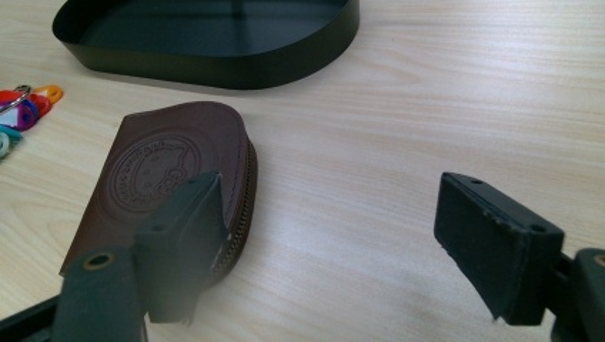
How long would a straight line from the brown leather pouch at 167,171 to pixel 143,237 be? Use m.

about 0.101 m

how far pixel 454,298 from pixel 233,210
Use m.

about 0.103 m

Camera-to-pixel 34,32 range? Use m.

about 0.356 m

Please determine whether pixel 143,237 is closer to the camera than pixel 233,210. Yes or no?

yes

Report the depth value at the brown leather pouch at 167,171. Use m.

about 0.160 m

